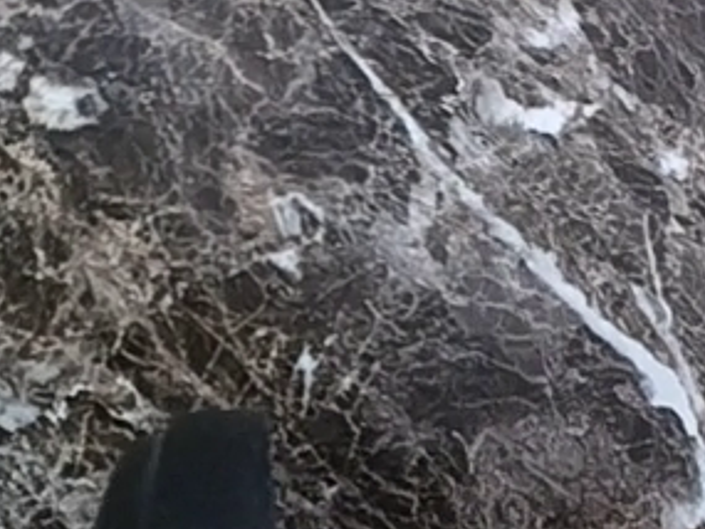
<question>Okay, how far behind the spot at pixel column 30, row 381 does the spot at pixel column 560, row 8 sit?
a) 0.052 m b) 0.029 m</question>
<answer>a) 0.052 m</answer>
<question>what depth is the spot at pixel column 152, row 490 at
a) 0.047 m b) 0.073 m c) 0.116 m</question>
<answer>b) 0.073 m</answer>
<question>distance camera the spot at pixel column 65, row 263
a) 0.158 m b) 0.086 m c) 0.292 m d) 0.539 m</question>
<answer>a) 0.158 m</answer>
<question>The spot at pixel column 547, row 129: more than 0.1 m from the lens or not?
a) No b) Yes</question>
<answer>b) Yes</answer>
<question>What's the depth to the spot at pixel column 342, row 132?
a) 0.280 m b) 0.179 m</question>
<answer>b) 0.179 m</answer>
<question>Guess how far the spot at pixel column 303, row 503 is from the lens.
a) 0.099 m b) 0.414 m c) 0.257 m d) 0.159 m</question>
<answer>d) 0.159 m</answer>
